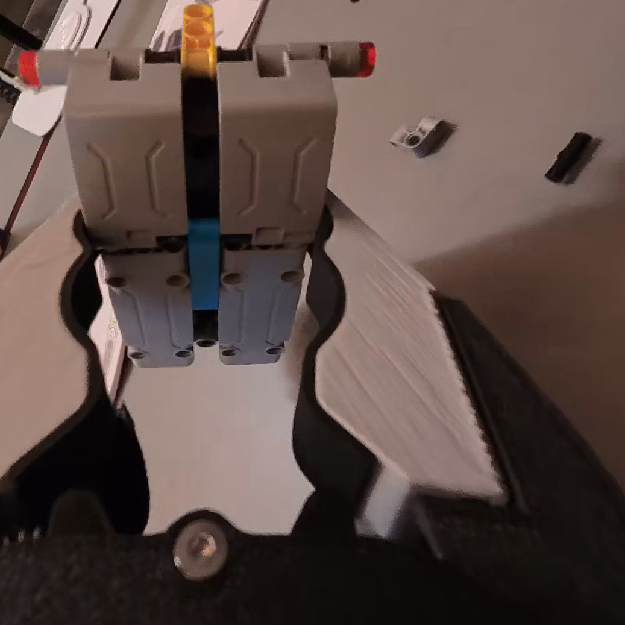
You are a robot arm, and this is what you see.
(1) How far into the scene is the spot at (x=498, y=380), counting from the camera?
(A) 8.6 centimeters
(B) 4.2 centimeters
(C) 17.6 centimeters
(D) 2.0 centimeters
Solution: A
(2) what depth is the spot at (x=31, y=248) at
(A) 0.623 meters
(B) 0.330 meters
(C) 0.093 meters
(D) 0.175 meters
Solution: C
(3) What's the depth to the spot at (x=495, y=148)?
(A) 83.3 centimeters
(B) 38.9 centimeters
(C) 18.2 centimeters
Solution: C
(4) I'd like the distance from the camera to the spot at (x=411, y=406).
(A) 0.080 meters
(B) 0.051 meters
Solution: A
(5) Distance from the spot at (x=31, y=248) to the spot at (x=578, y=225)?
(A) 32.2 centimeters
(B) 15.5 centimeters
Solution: B
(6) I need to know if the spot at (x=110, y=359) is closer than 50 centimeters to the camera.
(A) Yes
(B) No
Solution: A
